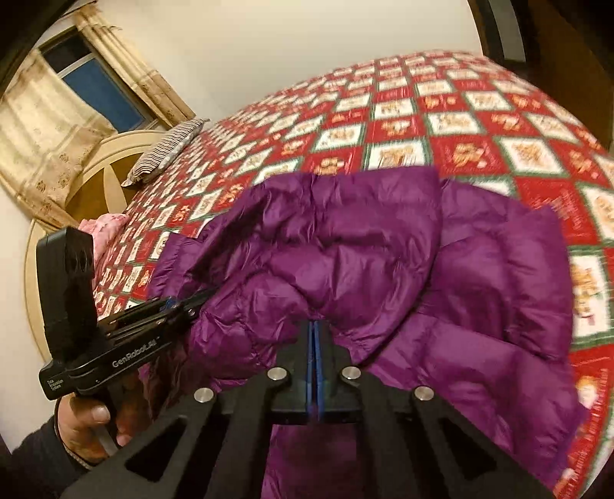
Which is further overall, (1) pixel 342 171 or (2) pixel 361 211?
(1) pixel 342 171

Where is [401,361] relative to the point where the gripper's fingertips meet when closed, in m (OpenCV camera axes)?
(0.057, 0.024, 0.003)

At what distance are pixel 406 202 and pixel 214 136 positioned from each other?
1057mm

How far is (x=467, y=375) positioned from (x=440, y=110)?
0.400 m

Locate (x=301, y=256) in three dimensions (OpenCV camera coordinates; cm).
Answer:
(-0.6, -0.6, 17.4)

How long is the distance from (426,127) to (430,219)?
23.0 centimetres

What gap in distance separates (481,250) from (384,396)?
0.399 ft

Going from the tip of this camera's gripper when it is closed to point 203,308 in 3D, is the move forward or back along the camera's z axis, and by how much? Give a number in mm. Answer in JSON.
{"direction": "forward", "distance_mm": 41}

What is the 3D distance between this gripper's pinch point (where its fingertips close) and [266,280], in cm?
5.9

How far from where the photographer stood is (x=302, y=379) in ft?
0.247

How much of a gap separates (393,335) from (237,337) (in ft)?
0.350

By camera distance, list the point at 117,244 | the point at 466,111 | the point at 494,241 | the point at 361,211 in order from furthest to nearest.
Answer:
1. the point at 117,244
2. the point at 466,111
3. the point at 361,211
4. the point at 494,241

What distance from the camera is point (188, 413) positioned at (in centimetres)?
5.2

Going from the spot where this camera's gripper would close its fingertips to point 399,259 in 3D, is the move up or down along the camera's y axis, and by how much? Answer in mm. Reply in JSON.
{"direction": "up", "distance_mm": 40}

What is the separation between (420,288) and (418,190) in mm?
86

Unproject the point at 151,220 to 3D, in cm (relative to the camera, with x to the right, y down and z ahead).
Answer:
(-48.4, -13.4, 59.8)

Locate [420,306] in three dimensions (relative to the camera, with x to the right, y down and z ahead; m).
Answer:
(0.076, 0.029, 0.148)

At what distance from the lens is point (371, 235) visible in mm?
165

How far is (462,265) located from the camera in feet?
0.423

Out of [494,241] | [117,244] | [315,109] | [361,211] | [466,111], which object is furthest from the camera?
[117,244]

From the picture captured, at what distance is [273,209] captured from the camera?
0.218 m

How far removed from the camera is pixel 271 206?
0.219 meters

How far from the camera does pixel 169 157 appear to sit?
3.521 feet

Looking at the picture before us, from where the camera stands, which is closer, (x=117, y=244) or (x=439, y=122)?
(x=439, y=122)

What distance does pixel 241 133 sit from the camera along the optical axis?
0.658 metres

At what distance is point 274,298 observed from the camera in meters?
0.158

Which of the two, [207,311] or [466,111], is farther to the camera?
[466,111]
